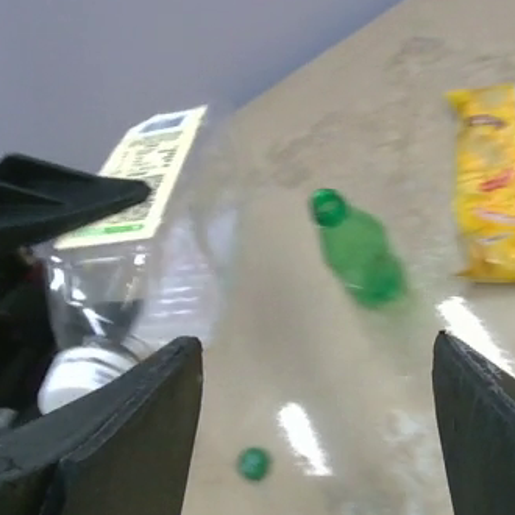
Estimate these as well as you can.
<question>To bring the camera into contact with one of the green bottle at (358, 252) or the white cap at (80, 372), which needs more travel?
(A) the white cap
(B) the green bottle</question>
<answer>B</answer>
<question>Suppose a robot must pull the white cap at (80, 372), not push it, so it lines up with the image centre. Which side of the white cap at (80, 372) should the gripper hold, right or left?
(A) right
(B) left</question>
<answer>A</answer>
<question>In a depth map from this camera where larger values mean farther, would the white cap at (80, 372) have a larger value than the green bottle at (358, 252)?
(A) yes
(B) no</question>
<answer>B</answer>
<question>A person stands across from the camera looking straight at it. To that person, is the green bottle at (358, 252) on the right or left side of the white cap at (80, 372)?
(A) right
(B) left</question>
<answer>B</answer>
<question>For someone being photographed and looking back at this camera, is the green bottle at (358, 252) on their right or left?
(A) left
(B) right</question>
<answer>A</answer>
